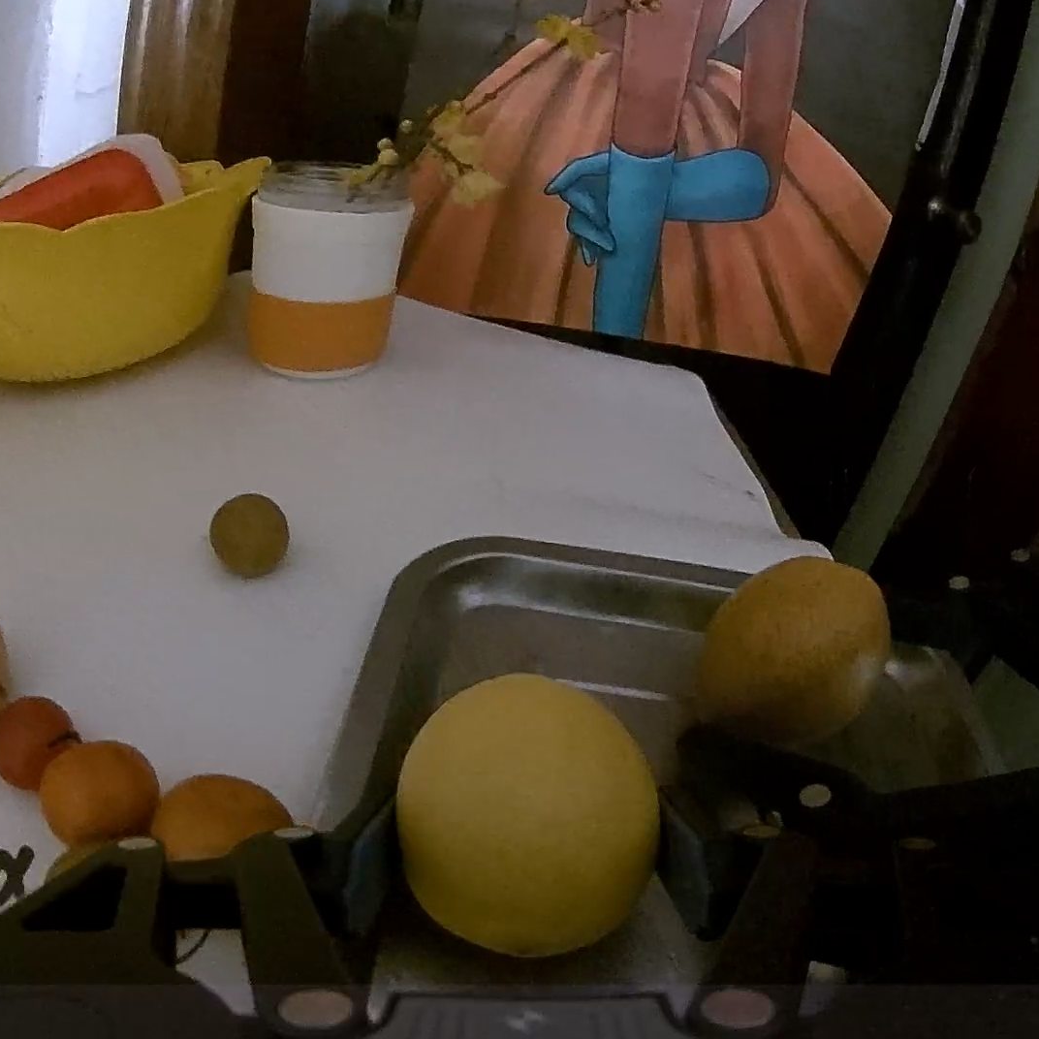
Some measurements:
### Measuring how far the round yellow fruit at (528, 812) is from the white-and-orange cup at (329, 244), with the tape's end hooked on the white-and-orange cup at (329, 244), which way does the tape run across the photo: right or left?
Right.

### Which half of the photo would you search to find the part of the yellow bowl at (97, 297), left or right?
Left.

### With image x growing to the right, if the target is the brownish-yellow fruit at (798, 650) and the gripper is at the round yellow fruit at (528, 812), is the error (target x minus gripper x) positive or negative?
Positive.

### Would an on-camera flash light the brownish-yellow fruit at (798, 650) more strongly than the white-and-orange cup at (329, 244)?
Yes.

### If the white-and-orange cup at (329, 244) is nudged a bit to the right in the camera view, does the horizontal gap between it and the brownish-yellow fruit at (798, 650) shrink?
Yes.

